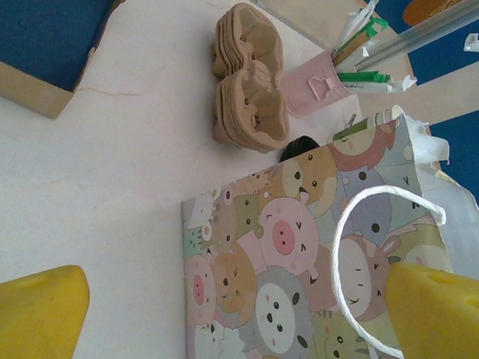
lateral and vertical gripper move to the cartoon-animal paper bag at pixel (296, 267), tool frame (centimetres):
right by 4.8, then down by 11.1
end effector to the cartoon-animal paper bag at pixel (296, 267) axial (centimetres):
12.1
